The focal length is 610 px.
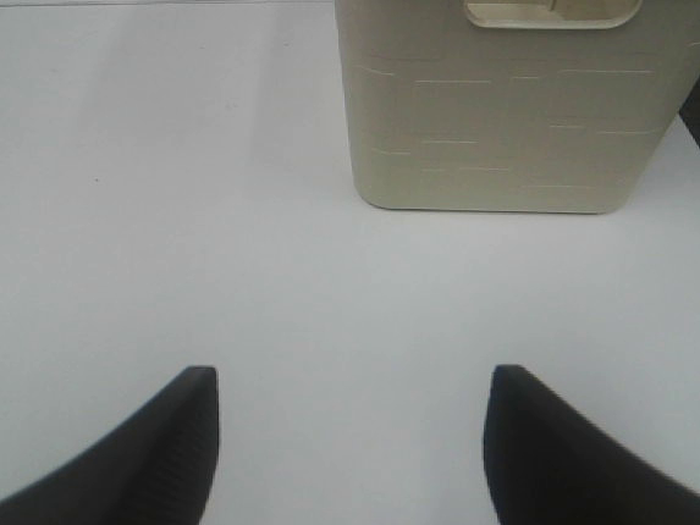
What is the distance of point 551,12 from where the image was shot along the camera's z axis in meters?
0.667

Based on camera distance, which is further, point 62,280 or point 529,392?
point 62,280

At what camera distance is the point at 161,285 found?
17.53 inches

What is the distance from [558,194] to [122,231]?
1.102 ft

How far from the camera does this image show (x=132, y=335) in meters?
0.419

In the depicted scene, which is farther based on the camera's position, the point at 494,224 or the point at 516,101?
the point at 494,224

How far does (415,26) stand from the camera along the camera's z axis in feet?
1.142

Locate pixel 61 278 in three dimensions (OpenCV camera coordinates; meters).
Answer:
(-0.210, 0.012, 0.449)

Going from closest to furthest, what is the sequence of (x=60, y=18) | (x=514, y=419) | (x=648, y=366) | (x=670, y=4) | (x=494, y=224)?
(x=514, y=419)
(x=670, y=4)
(x=648, y=366)
(x=494, y=224)
(x=60, y=18)

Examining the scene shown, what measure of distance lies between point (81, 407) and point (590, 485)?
0.372 m

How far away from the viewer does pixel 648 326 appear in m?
0.421

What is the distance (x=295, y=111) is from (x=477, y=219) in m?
0.203

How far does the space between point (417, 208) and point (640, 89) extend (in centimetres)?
17.5

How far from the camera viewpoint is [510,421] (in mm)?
107

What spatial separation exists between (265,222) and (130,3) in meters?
0.375

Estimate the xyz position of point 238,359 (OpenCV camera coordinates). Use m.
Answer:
(-0.074, 0.065, 0.409)

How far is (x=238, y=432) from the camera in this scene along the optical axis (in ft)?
1.241

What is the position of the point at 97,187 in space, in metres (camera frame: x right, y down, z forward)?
(-0.208, -0.062, 0.506)

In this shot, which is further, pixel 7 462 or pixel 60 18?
pixel 60 18

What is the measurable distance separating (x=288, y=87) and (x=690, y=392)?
423mm

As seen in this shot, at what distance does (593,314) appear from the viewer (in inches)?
16.86

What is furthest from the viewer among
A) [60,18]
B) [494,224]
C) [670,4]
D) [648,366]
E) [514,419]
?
[60,18]

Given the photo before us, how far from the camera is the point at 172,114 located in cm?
56.5
